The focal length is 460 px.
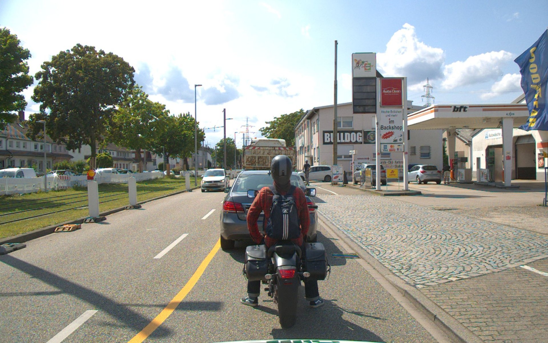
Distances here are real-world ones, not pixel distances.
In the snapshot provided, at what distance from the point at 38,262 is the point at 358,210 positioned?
1050cm

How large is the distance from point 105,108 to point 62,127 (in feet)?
22.1

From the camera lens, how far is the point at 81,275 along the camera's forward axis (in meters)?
6.85

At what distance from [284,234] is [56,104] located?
39746mm

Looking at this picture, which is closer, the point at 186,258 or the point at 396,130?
the point at 186,258

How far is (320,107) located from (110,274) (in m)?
44.0

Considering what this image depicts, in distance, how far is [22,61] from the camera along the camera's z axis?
25107 mm

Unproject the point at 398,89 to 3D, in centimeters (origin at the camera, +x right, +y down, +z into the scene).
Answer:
(666, -418, 2567)

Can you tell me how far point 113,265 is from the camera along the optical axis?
7439 mm

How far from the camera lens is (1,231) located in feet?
38.3

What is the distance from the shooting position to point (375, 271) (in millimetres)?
7063

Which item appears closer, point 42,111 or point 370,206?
point 370,206

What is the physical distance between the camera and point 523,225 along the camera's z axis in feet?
36.0

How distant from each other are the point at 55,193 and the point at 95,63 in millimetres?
14327

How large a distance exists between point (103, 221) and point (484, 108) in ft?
78.2

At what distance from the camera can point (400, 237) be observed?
32.3 feet

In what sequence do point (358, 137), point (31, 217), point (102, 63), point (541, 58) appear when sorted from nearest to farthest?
point (31, 217) < point (541, 58) < point (102, 63) < point (358, 137)

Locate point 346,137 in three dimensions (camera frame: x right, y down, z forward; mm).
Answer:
(7298, -3264, 49823)

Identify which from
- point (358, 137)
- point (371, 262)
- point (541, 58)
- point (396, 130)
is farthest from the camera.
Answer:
point (358, 137)

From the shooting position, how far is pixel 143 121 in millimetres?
56892

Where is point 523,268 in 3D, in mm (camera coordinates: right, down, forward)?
(3526, 1367, 6649)

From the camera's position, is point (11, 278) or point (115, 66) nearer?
point (11, 278)

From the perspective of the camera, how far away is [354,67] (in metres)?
25.4
